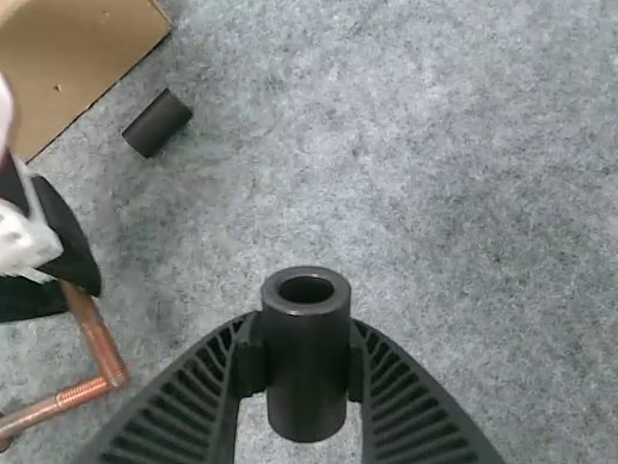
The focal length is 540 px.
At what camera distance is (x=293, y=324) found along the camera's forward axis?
109mm

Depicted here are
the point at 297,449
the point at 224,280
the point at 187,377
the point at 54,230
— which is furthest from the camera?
the point at 224,280

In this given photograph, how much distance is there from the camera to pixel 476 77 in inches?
9.82

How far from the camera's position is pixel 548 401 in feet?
0.661

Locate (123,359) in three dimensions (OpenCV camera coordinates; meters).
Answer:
(-0.089, 0.061, 0.263)

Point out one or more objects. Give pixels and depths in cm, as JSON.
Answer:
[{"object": "black tubular sleeve", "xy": [304, 374], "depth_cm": 11.6}]

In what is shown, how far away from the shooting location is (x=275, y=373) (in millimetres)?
118

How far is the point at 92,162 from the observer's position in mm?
306

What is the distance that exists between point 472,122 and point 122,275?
0.186 metres

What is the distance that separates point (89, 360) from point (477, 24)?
248 mm

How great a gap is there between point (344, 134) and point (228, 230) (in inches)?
2.89

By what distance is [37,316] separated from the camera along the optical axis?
8.86 inches

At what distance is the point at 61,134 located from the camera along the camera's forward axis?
32.0cm

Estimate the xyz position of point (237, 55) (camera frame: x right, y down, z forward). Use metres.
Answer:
(-0.039, -0.095, 0.297)

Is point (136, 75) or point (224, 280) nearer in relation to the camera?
point (224, 280)

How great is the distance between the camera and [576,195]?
8.67 inches

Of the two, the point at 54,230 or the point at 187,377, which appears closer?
the point at 187,377

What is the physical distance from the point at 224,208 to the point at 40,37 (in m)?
0.120
